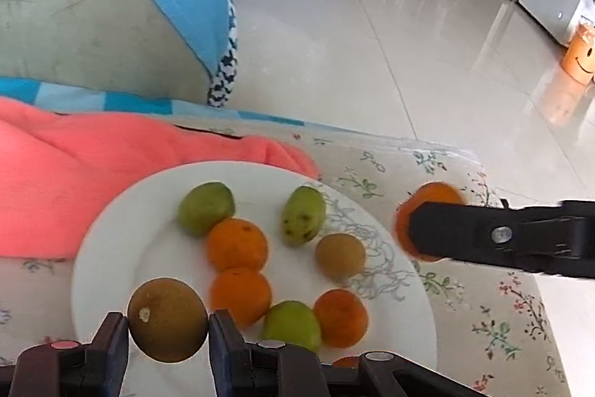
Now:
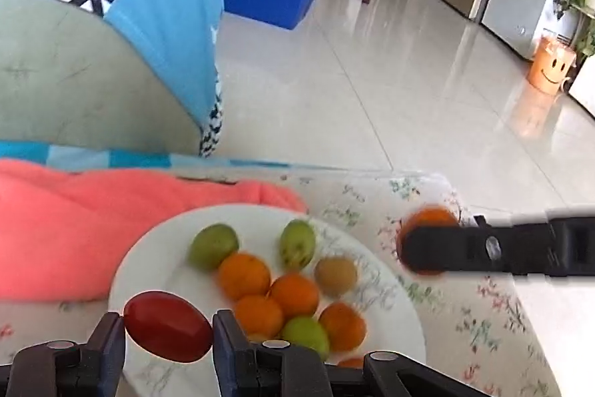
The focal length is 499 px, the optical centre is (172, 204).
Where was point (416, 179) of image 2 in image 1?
[443, 153]
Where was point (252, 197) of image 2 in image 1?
[258, 156]
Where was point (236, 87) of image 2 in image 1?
[262, 40]
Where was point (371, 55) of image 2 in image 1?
[404, 21]
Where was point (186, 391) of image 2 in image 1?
[153, 378]
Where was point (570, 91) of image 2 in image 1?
out of view
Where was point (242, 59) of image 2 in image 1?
[270, 12]
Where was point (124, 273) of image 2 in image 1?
[101, 232]
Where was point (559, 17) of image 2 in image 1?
out of view
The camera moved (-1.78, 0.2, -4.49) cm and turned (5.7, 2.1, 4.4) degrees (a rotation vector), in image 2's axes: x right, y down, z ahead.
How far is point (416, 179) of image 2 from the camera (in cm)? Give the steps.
Same point in image 1: (443, 153)
Lens distortion: too large to triangulate
Estimated depth ≈ 46.6 cm
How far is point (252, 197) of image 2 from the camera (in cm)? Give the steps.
Same point in image 1: (258, 156)
Lens distortion: small
Without the rotation = (258, 156) rotated by (-5.7, -2.1, -4.4) degrees = (237, 200)
Shift in x = 237 - 252 = -15 px
Pixels from centre = 237 - 172 = 65 px
Depth = (focal length · move right - pixels from centre · move ahead) / shift = (499 · (-1.78) - 65 · (-4.49)) / (-15) = (-888.22 - (-291.85)) / (-15) = -596.37 / (-15) = 39.8 cm
